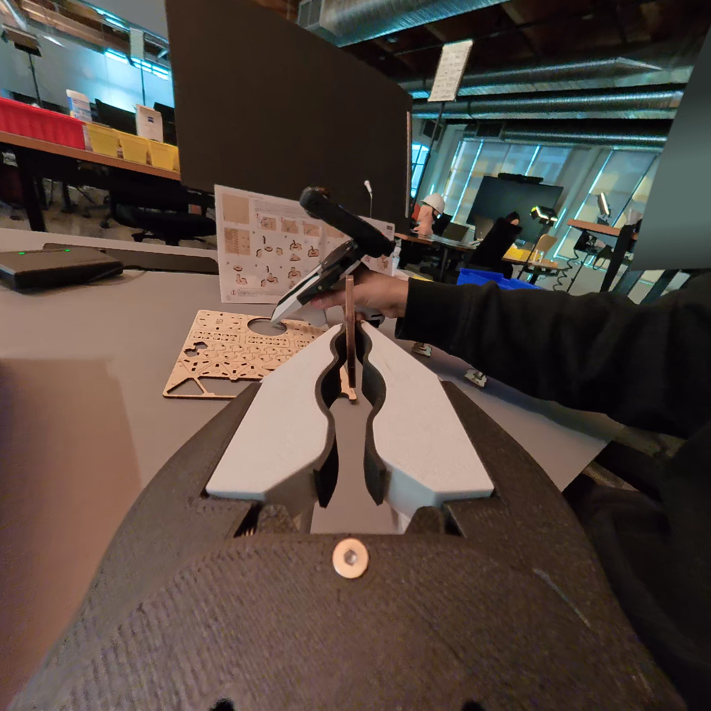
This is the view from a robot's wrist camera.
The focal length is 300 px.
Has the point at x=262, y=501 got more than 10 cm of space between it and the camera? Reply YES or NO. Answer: NO
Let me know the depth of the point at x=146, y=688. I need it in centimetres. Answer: 3.8 cm
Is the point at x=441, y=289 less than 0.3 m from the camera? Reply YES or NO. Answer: NO
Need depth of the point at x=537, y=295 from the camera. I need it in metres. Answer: 0.356 m
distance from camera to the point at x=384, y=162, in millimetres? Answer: 620 mm
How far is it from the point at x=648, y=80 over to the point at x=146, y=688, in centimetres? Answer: 580.2 cm
